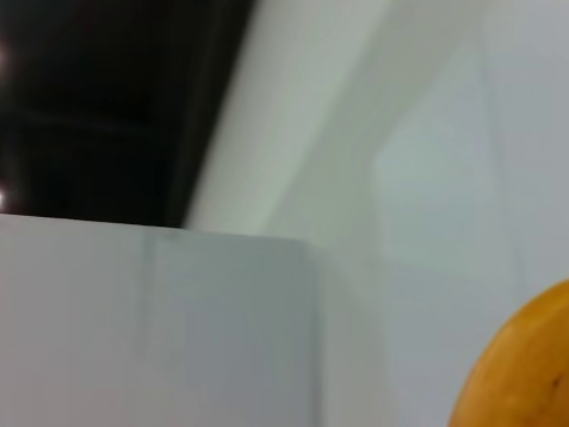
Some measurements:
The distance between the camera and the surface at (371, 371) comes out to 1.16 m.
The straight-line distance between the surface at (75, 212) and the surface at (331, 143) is 2.93 m.
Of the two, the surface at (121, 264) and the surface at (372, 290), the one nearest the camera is the surface at (372, 290).
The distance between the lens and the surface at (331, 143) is 1.47 m.
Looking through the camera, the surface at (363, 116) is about 1.29 m away.
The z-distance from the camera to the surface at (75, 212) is 4.11 m.
